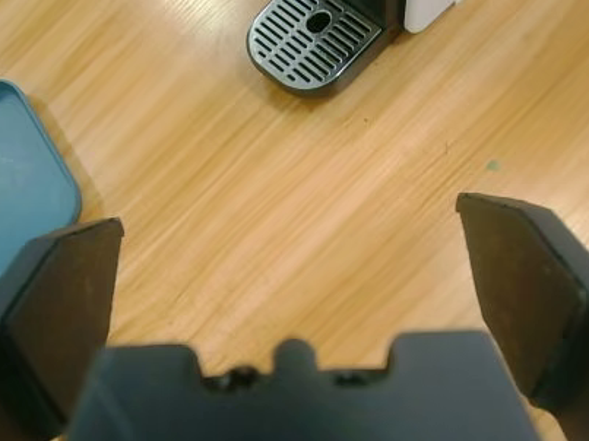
Q: If you stretched a string from the grate seen at (316, 31) straight to the spot at (471, 310), how long would it be?
A: 0.222 m
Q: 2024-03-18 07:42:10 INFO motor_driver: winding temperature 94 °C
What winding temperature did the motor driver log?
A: 94 °C
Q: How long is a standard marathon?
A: About 42.2 kilometres
Q: What's the depth to the grate seen at (316, 31)?
A: 0.324 m
Q: Estimate the distance between the camera and the spot at (60, 149).
A: 0.365 m
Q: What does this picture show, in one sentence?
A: It shows a gripper's view down onto a wooden surface, with part of a device with a slotted base and part of a blue object in view.
Q: Tell me how far into the scene the spot at (488, 37) sits, measured from the camera.
A: 0.326 m
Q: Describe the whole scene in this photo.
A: A robot gripper with two dark jaws is held over a light wooden surface. A slotted grey platform, part of a darker device, is at the top, and the rounded edge of a blue tray-like object shows on the left. The middle of the surface is mostly clear.
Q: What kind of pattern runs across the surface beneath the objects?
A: It has a streaky wood grain pattern.
